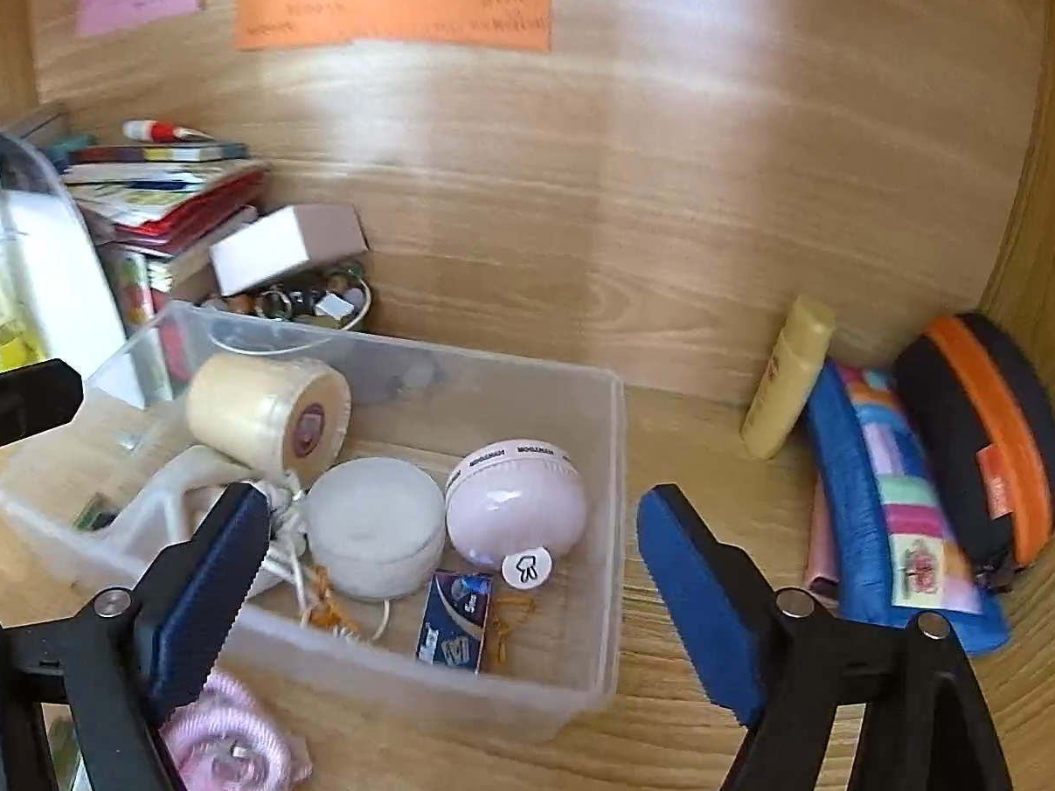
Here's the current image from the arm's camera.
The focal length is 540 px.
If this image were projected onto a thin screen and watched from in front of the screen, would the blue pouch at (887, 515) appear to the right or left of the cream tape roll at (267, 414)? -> right
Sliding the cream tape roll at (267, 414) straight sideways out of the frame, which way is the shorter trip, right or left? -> left
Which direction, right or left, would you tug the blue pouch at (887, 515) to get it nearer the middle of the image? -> left
